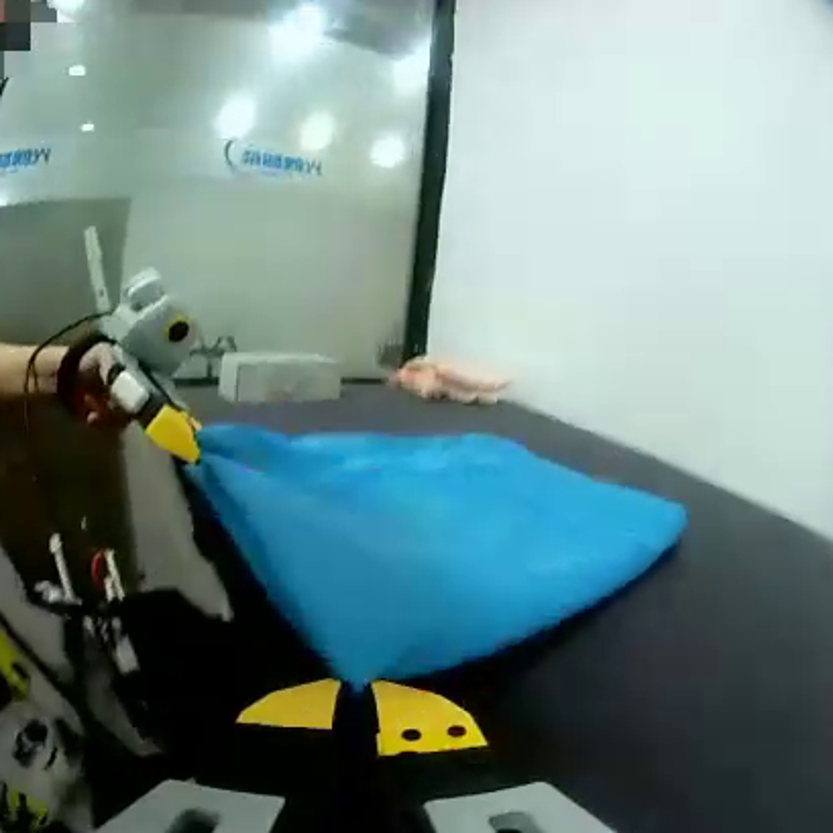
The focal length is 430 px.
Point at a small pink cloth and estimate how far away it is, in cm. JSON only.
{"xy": [430, 379], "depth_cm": 77.3}
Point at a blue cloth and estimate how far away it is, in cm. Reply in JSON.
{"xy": [467, 548], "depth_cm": 22.8}
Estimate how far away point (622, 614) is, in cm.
19.6
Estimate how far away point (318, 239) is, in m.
0.930
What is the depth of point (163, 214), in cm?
74.2
